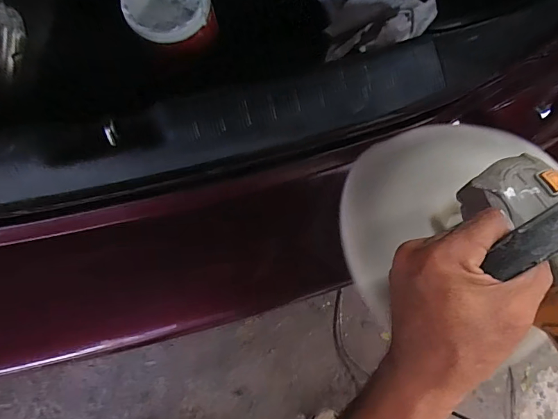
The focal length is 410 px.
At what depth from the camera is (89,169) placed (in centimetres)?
39.7

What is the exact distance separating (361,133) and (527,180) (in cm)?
17.7

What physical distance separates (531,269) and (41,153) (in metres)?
0.40

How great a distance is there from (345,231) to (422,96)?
16.7 cm

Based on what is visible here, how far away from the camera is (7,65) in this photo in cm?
47.4

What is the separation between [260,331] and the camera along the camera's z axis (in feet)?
3.46

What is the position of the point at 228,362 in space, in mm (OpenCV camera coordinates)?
(-124, 387, 1040)

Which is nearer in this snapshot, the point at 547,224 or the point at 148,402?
the point at 547,224

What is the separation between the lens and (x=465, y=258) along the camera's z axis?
0.22 meters

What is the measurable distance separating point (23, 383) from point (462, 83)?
1.10 meters

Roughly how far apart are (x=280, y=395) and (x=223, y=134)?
2.719ft

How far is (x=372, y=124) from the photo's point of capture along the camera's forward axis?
429 mm

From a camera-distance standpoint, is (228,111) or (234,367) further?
(234,367)

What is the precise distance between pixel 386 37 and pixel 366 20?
35mm

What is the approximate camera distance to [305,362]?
104.9cm

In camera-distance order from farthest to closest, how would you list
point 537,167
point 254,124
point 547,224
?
point 254,124 > point 537,167 > point 547,224

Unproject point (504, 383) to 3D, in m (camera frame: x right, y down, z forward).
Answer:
(0.620, 0.477, 1.056)

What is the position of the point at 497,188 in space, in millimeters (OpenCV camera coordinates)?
(165, -16, 294)

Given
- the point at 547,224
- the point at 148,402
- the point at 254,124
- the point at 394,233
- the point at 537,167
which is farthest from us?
the point at 148,402

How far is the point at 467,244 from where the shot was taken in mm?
219

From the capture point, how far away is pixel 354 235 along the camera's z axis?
0.36 meters

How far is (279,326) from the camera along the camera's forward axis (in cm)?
106.1
